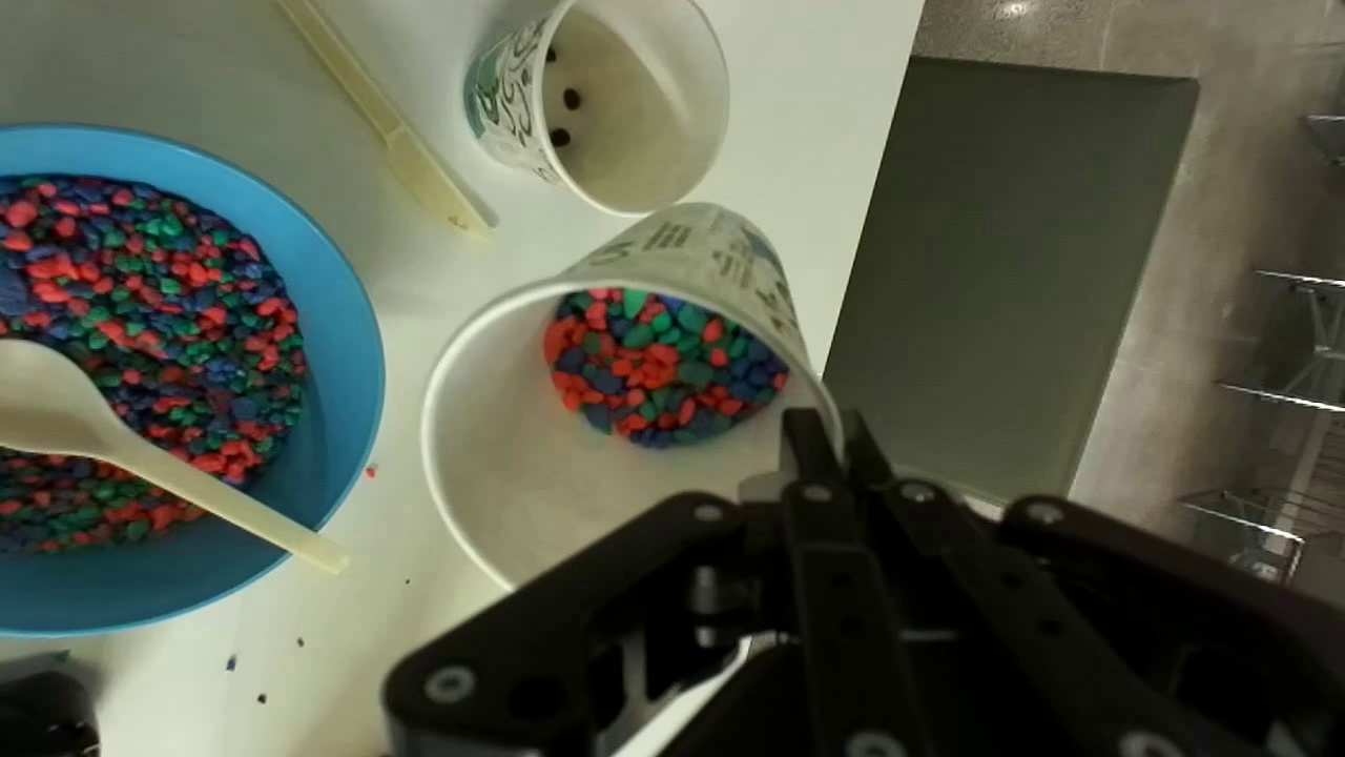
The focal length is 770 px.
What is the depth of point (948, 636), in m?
0.099
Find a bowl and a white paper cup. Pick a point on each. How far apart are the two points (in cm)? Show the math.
Bowl: pixel (100, 590), depth ≈ 28.3 cm
White paper cup: pixel (633, 50), depth ≈ 33.2 cm
Difference across the image ≈ 29.2 cm
Depth difference = 33.2 - 28.3 = 4.9 cm
Distance = √(difference across the image² + depth difference²) = √(29.2² + 4.9²) = 29.6 cm
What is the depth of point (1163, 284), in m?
2.743
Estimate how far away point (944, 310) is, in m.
0.732
